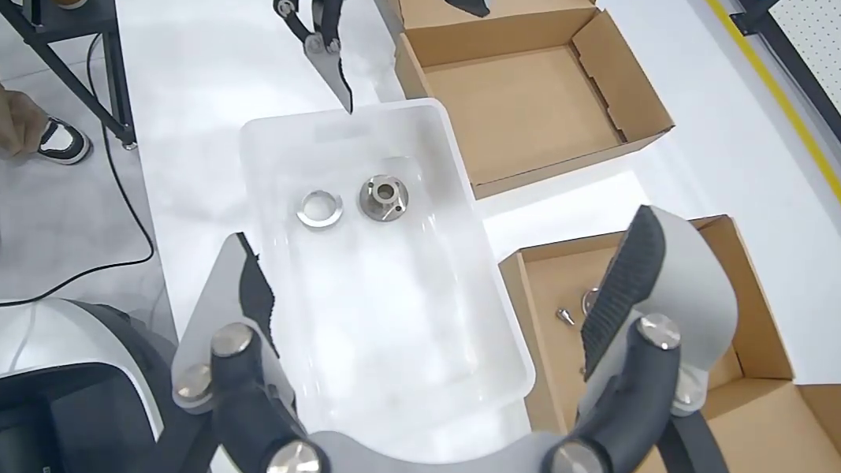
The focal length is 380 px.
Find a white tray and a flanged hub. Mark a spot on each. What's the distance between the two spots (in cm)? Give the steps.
White tray: at (386, 299), depth ≈ 40.0 cm
Flanged hub: at (384, 195), depth ≈ 43.1 cm
Offset in the image plane ≈ 10.8 cm
Depth offset = 43.1 - 40.0 = 3.1 cm
Distance = √(offset in the image plane² + depth offset²) = √(10.8² + 3.1²) = 11.2 cm
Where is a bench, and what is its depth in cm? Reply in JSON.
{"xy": [190, 39], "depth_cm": 44.3}
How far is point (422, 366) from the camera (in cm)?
38.8
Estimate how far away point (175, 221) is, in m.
0.38
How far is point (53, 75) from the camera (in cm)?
99.7
